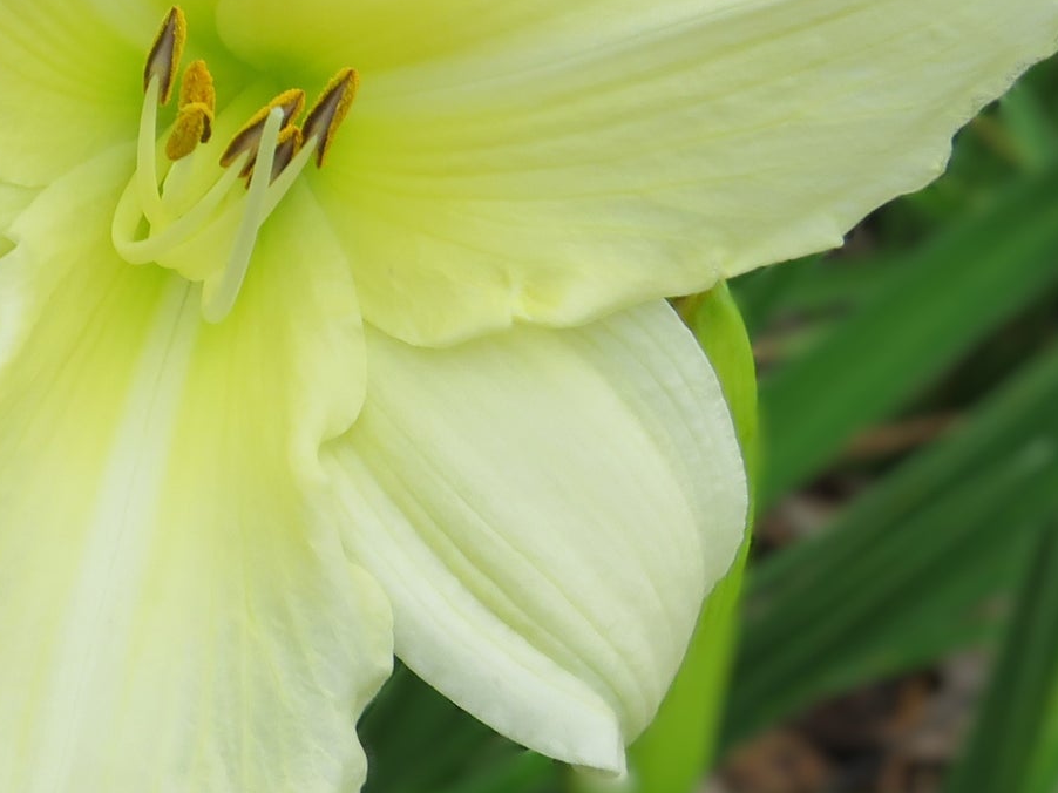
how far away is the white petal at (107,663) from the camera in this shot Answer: Depth: 8.5 inches.
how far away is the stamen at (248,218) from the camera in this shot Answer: Depth: 8.9 inches.
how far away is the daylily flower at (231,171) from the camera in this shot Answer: Depth: 9.0 inches.
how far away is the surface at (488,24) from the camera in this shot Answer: Depth: 9.0 inches.
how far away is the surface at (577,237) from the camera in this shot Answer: Depth: 8.9 inches.
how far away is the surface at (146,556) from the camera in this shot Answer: Depth: 8.7 inches.
